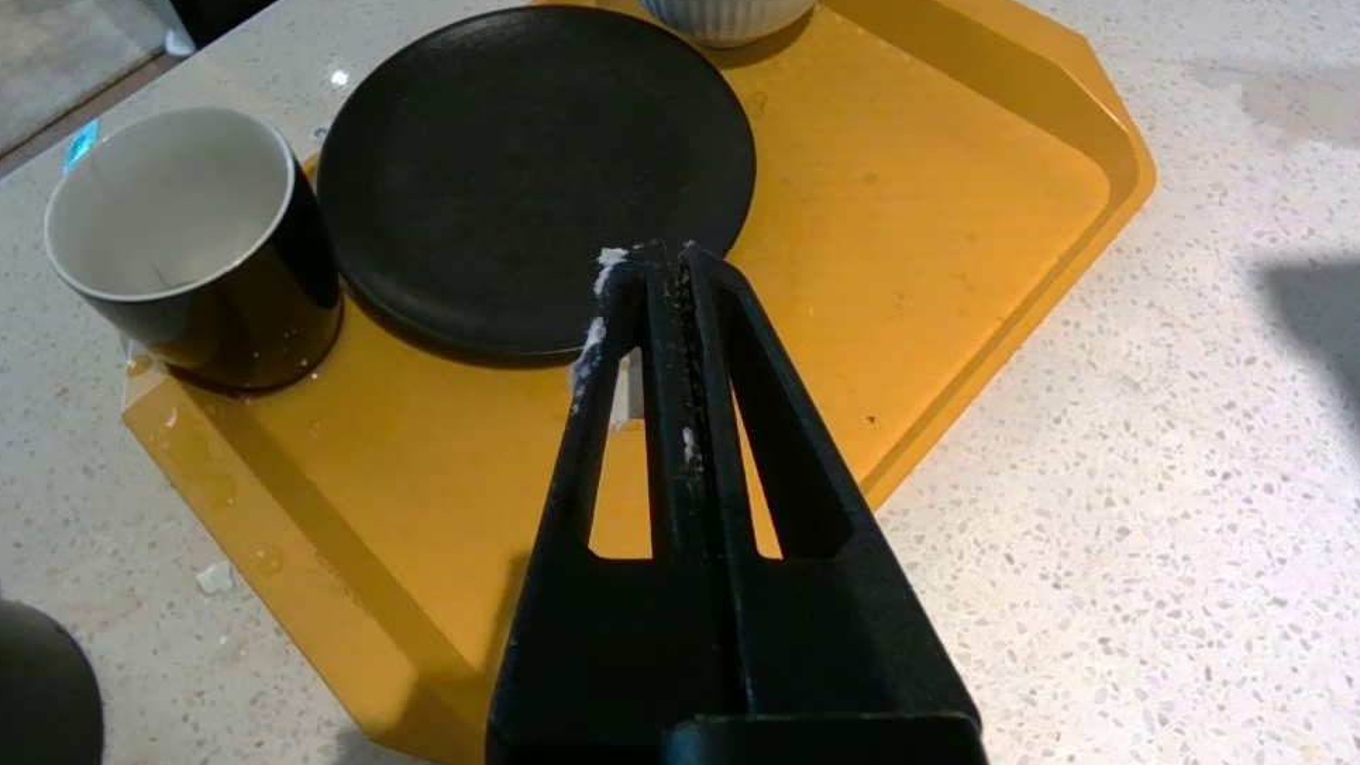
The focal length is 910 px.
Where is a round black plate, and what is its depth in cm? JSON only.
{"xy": [532, 172], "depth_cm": 43.4}
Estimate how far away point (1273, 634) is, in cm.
31.6
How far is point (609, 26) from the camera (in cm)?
46.7
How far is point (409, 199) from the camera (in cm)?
42.4
